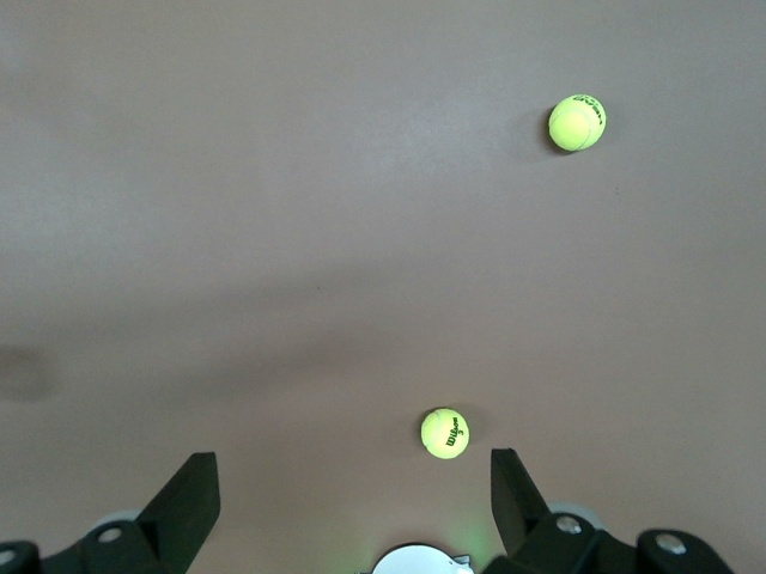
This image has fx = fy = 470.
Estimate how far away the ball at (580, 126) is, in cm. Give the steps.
Actual span ≈ 6.3 cm
Opposite edges: (558, 104), (595, 140)
Apparent span = √((595 - 558)² + (140 - 104)²) = 52 px
Distance = focal length × actual span / apparent span = 470 × 6.3 / 52 = 56.9 cm
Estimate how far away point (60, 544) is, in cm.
72.5
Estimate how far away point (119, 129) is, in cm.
60.0
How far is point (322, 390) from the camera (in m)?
0.682
